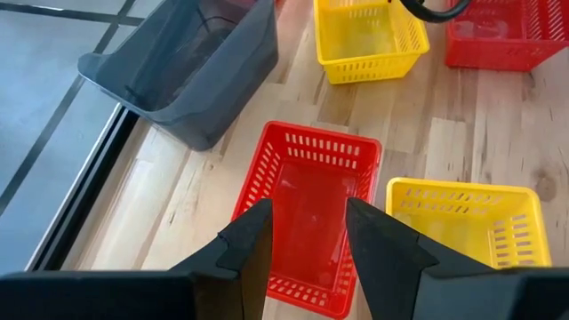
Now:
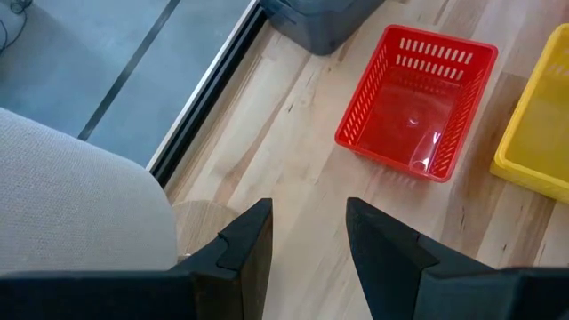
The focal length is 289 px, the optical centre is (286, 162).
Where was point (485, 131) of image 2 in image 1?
hidden
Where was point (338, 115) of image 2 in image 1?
[225, 221]
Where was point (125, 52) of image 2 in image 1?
[32, 129]
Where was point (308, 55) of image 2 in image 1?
[188, 152]
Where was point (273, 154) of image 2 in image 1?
hidden
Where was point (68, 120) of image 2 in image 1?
out of view
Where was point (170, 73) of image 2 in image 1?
[87, 146]
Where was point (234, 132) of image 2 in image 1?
[107, 260]
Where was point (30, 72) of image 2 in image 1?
out of view
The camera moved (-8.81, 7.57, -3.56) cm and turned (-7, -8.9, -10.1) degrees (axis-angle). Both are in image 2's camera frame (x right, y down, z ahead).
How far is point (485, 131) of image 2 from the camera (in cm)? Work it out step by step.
Match in image 1: hidden, so can't triangulate
Depth ≈ 31.2 cm
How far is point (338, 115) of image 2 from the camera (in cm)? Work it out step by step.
Match in image 1: (225, 221)
Lens distortion: small
Corrected for the turn = (225, 221) rotated by (7, 8.9, 10.1) degrees = (265, 177)
Shift in x = 265 - 338 = -73 px
Pixels from centre = 265 - 286 = -21 px
Depth = (focal length * move right - pixels from centre * move ahead) / shift = (289 * (-8.81) - (-21) * (-3.56)) / (-73) = (-2546.09 - 74.76) / (-73) = -2620.85 / (-73) = 35.9 cm
